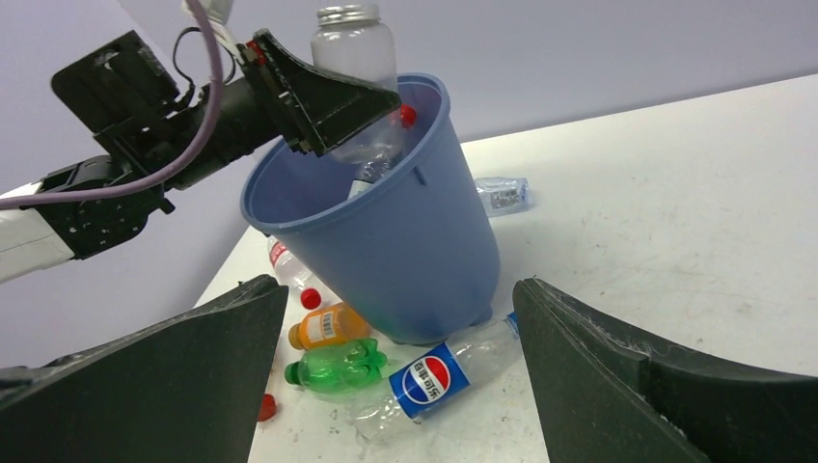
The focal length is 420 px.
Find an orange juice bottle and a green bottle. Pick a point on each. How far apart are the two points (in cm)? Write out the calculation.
Orange juice bottle: pixel (331, 325), depth ≈ 56.6 cm
Green bottle: pixel (336, 368), depth ≈ 52.1 cm
Gap across the image ≈ 4.6 cm
Depth gap = 56.6 - 52.1 = 4.5 cm
Straight-line distance = √(gap across the image² + depth gap²) = √(4.6² + 4.5²) = 6.4 cm
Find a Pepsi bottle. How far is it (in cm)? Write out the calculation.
Pixel: (481, 349)
Edges: (424, 355), (450, 398)
Span in pixels = √((450 - 424)² + (398 - 355)²) = 50 px
True span ≈ 5.3 cm
Depth = focal length · true span / span in pixels = 420 · 5.3 / 50 = 44.5 cm
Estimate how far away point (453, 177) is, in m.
0.41
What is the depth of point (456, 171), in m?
0.41
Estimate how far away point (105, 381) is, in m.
0.06
